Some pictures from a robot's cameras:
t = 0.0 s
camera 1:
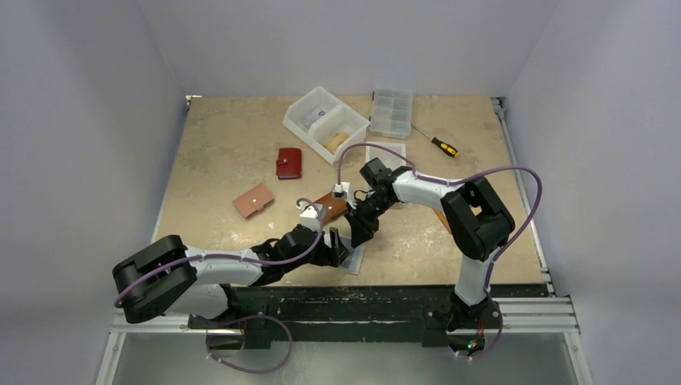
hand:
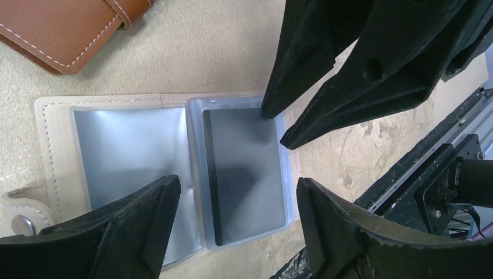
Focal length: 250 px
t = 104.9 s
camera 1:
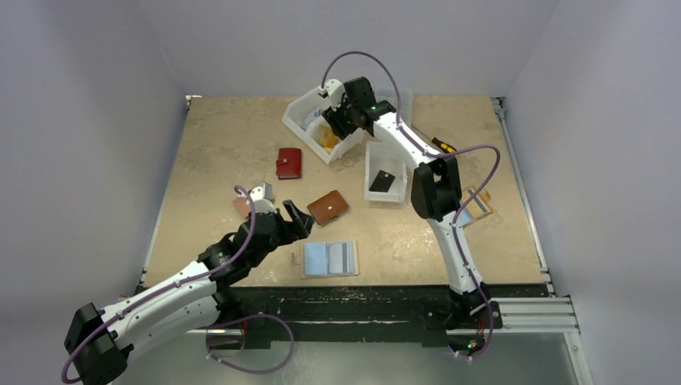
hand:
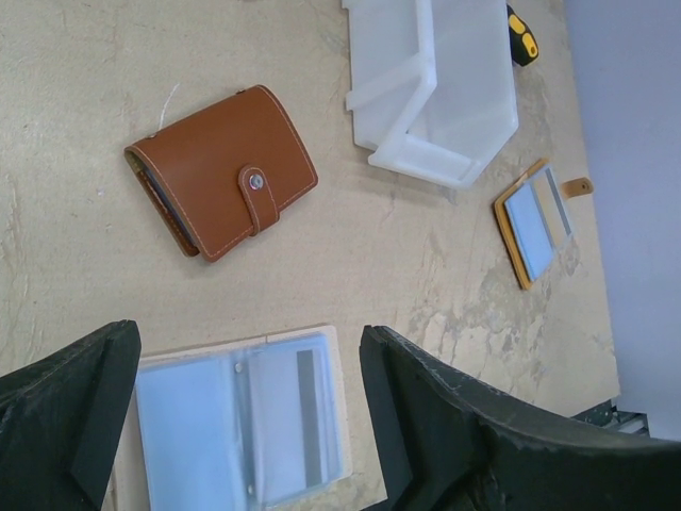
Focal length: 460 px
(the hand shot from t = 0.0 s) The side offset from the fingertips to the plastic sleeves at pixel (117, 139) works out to 7 cm left.
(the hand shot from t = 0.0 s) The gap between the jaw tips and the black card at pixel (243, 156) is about 2 cm.
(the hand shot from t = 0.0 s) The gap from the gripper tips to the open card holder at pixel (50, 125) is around 10 cm.
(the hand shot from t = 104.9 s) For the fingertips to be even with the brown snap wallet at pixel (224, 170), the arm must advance 14 cm.
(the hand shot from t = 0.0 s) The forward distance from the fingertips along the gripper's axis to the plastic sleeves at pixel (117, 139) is 1 cm.
